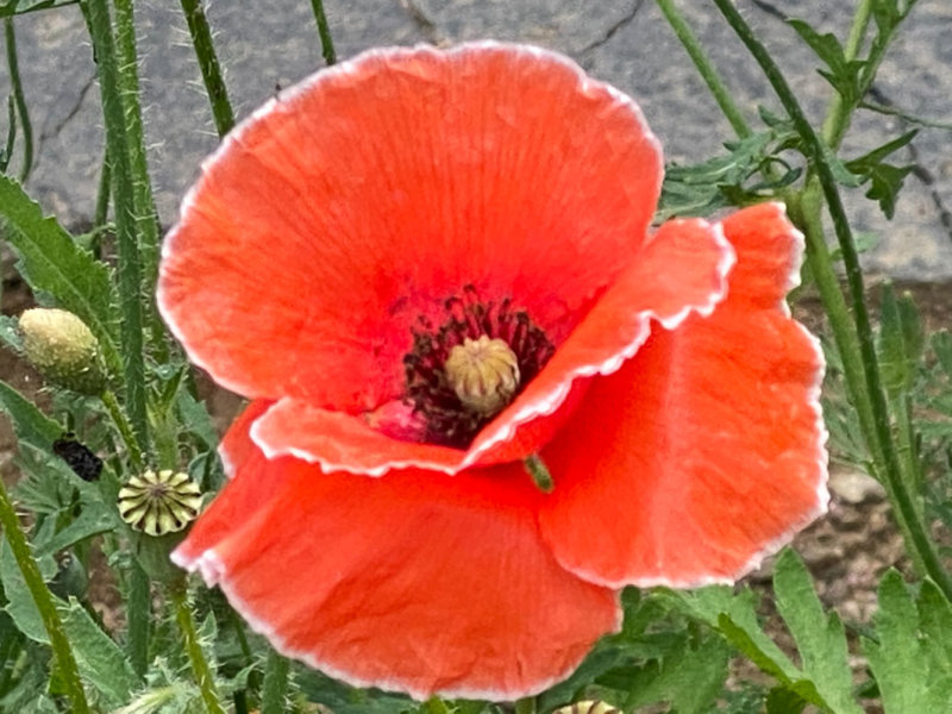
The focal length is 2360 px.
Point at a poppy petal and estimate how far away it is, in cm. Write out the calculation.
Pixel: (401, 214)
Edge pixels: (162, 311), (640, 121)
Apparent size = √((640 − 162)² + (311 − 121)²) = 514 px
True size ≈ 5.8 cm
Distance from the camera = focal length × true size / apparent size = 2360 × 5.8 / 514 = 26.6 cm
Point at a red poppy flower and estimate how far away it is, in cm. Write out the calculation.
Pixel: (482, 371)
Edge pixels: (239, 129), (691, 586)
Apparent size = √((691 − 239)² + (586 − 129)²) = 643 px
True size ≈ 7.0 cm
Distance from the camera = focal length × true size / apparent size = 2360 × 7.0 / 643 = 25.7 cm
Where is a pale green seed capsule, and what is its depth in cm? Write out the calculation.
Pixel: (62, 349)
Edge pixels: (26, 311), (101, 392)
Apparent size = √((101 − 26)² + (392 − 311)²) = 110 px
True size ≈ 1.4 cm
Distance from the camera = focal length × true size / apparent size = 2360 × 1.4 / 110 = 30.0 cm
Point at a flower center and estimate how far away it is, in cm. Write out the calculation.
Pixel: (471, 365)
Edge pixels: (424, 437), (518, 309)
Apparent size = √((518 − 424)² + (437 − 309)²) = 159 px
True size ≈ 1.9 cm
Distance from the camera = focal length × true size / apparent size = 2360 × 1.9 / 159 = 28.2 cm
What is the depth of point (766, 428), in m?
0.246
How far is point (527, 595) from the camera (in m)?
0.249
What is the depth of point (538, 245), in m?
0.273
